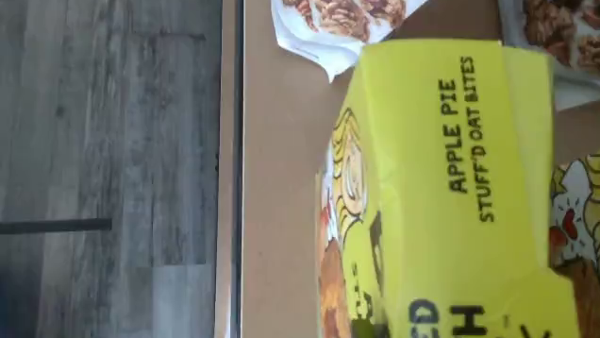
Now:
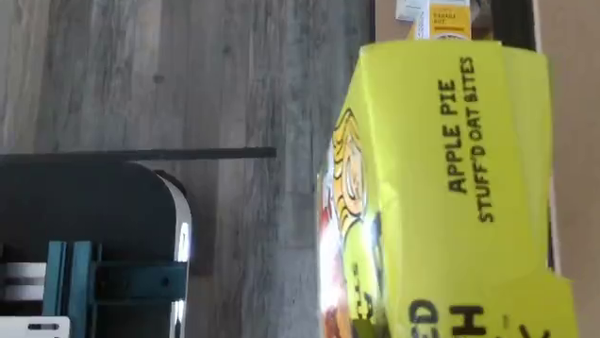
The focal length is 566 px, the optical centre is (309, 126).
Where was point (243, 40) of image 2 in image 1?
[80, 100]
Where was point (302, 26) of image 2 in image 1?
[146, 86]
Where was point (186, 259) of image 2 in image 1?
out of view
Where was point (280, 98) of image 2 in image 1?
[119, 163]
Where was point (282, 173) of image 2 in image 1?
[118, 246]
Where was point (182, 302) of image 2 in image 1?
out of view
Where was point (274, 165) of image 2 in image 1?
[108, 239]
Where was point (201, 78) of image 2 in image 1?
[29, 142]
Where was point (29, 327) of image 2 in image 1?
out of view
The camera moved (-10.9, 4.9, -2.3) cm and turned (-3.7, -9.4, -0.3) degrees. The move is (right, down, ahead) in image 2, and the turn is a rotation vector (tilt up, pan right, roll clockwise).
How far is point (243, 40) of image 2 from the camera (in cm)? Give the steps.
In image 1: (80, 100)
Lens distortion: small
Without the rotation = (80, 100) rotated by (3.7, 9.4, 0.3) degrees = (182, 64)
Parallax in x = 182 - 243 = -61 px
Pixels from centre = 182 - 309 = -127 px
Depth = (focal length × move right - pixels from centre × move ahead) / parallax = (566 × (-10.9) - (-127) × (-2.3)) / (-61) = (-6169.4 - 292.1) / (-61) = -6461.5 / (-61) = 105.9 cm
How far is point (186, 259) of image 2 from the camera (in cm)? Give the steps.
In image 1: out of view, so can't triangulate
Estimated depth ≈ 67.5 cm
